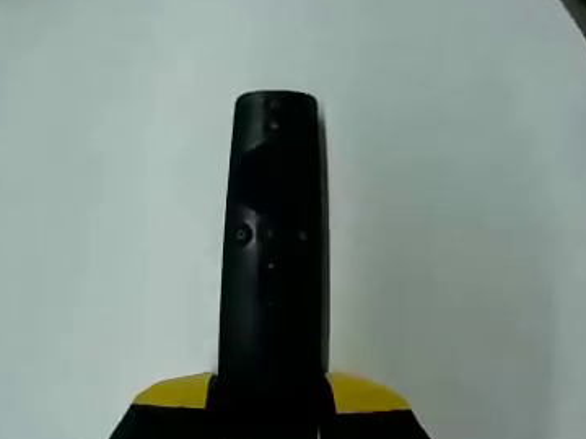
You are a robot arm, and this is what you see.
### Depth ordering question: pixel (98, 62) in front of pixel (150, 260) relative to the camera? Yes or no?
No.

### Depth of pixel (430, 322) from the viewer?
Roughly 5.3 in.

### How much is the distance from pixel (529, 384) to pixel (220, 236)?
Roughly 6.5 in.

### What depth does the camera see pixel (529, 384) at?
Roughly 4.9 in.

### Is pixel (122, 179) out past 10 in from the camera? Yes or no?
No.

